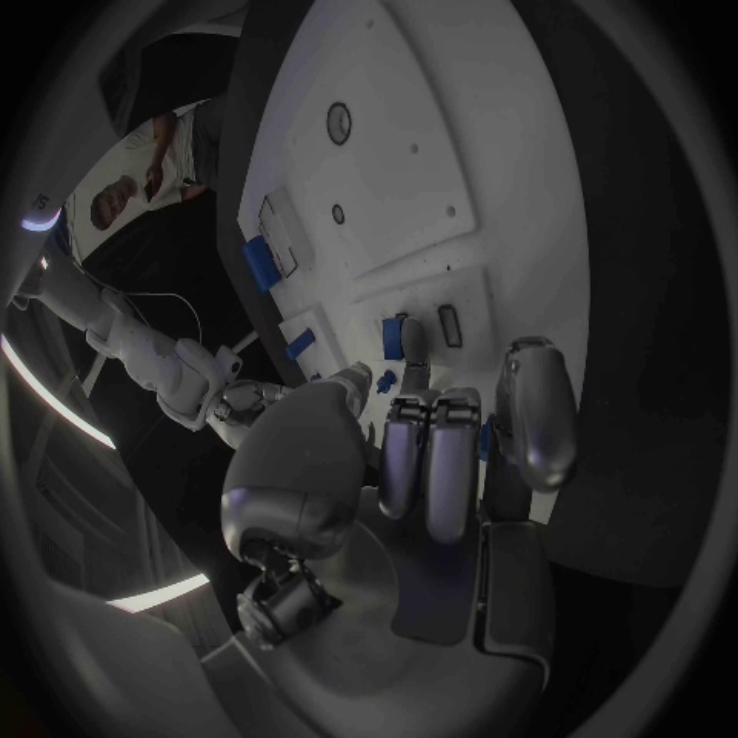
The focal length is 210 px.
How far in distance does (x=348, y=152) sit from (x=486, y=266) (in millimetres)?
98

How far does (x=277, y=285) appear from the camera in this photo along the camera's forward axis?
296 millimetres

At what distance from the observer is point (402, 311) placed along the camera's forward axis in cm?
14.5

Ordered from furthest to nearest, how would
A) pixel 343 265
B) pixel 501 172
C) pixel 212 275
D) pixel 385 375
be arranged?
pixel 212 275
pixel 385 375
pixel 343 265
pixel 501 172

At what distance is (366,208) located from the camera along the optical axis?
0.12 m

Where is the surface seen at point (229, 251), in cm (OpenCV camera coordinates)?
(-35.5, -23.6, 41.6)

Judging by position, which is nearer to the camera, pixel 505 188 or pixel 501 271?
pixel 505 188

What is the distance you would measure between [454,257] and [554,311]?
0.192ft

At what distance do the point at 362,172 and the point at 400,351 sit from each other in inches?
3.66

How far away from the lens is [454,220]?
88 mm

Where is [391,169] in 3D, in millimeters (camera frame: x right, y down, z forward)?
(10, -86, 93)

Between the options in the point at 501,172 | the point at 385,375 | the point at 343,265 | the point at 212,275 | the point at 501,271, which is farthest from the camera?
the point at 212,275

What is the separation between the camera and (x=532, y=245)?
0.243 feet

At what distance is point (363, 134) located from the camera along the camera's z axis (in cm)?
8.9

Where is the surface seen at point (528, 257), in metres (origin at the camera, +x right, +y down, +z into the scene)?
(0.073, -0.043, 0.078)

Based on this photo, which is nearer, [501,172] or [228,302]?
[501,172]

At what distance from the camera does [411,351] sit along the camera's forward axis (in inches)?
5.14

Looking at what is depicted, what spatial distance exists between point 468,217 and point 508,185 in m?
0.02

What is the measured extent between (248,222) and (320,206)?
0.21 metres

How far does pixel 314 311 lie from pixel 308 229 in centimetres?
7.7

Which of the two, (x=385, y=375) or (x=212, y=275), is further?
(x=212, y=275)

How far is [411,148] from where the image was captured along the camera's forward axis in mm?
80

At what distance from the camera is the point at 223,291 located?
1.12 m
